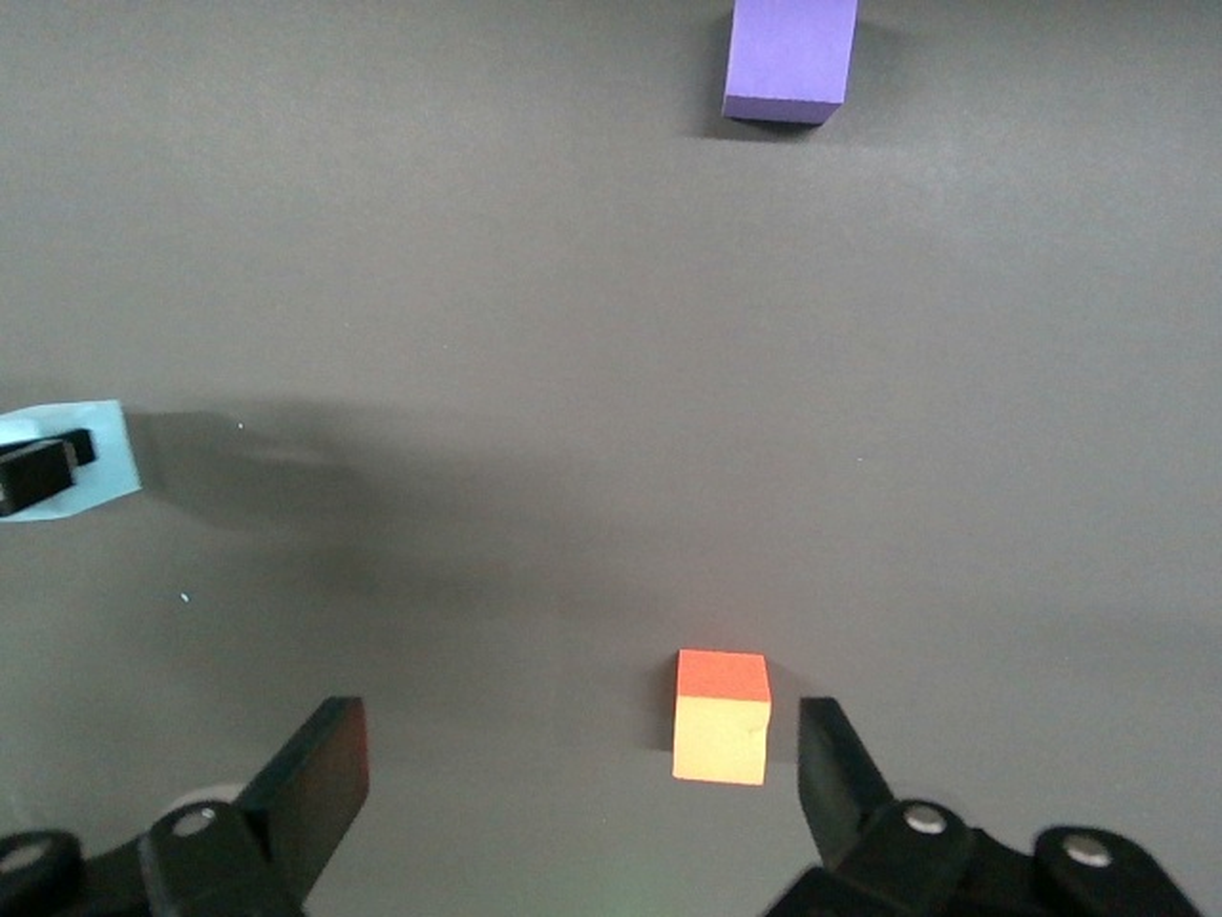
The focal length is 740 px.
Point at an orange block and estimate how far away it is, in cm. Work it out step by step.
Location: (722, 715)
Opposite edges: (718, 781), (726, 652)
Apparent span = √((726 - 718)² + (781 - 652)²) = 129 px
Real span ≈ 8.4 cm
Depth = focal length · real span / apparent span = 740 · 8.4 / 129 = 48.2 cm
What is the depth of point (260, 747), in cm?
58.9
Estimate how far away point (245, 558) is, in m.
0.548
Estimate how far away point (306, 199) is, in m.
0.477
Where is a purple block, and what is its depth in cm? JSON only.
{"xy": [789, 58], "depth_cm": 37.3}
